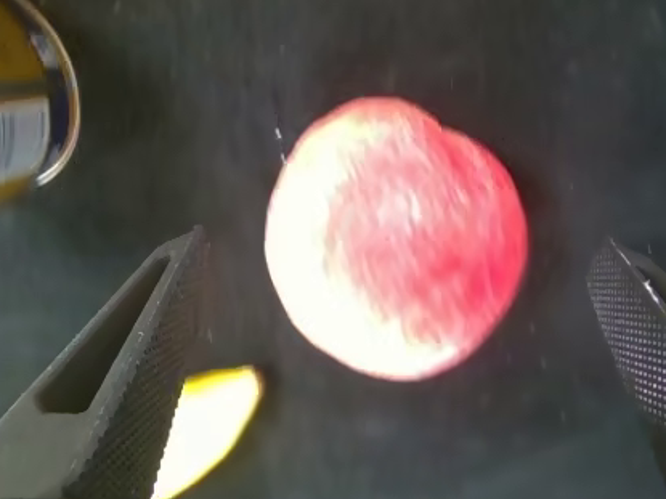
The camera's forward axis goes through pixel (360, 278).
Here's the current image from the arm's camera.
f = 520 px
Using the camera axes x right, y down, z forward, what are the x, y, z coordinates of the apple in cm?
0.8, -1.0, 10.5
